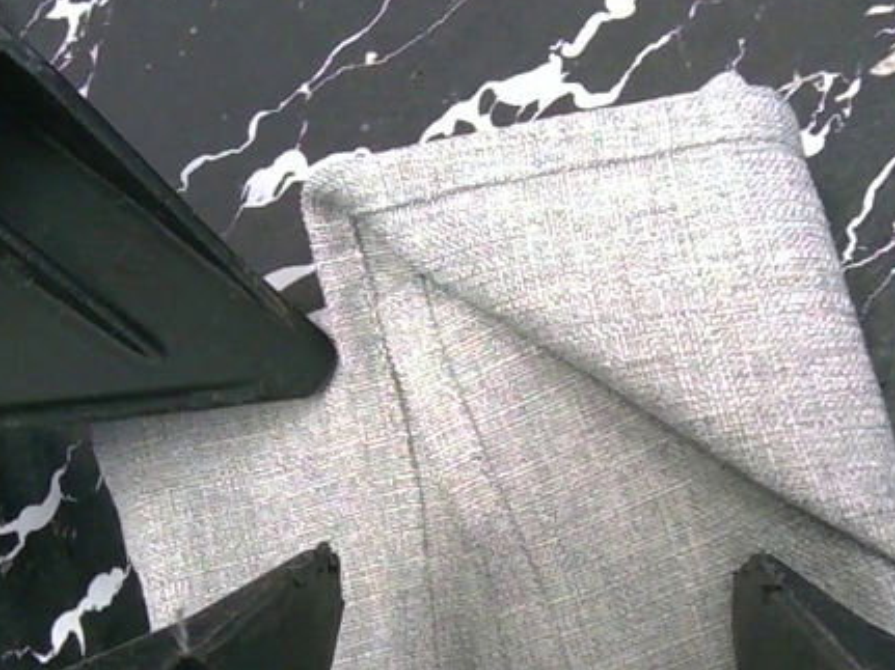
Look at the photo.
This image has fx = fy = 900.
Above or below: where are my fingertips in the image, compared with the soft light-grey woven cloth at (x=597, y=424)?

below

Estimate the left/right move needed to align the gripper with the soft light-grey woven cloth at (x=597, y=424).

right: 0.5 inches

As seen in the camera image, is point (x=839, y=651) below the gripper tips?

yes

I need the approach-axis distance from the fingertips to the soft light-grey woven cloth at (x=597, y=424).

1.2 inches

